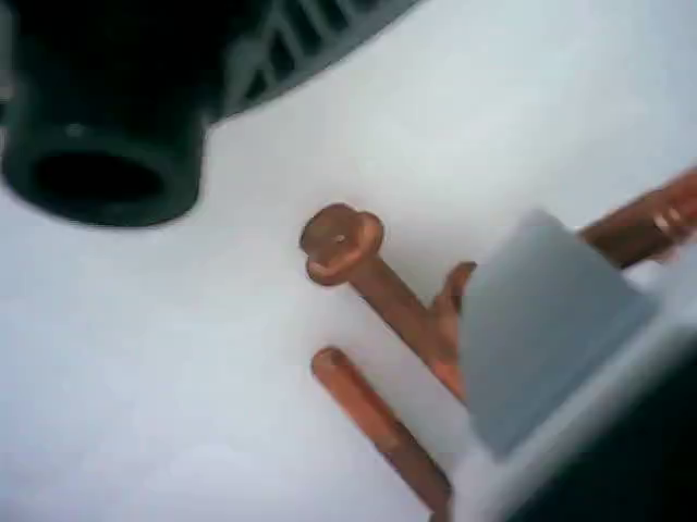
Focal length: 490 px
From the viewpoint of this photo, pixel [304, 406] is 18.4 centimetres away.
The camera is separated from pixel [349, 444] by 18.5 centimetres.
The direct distance between pixel [315, 429] and pixel [302, 411] works out to 0.8 centimetres.
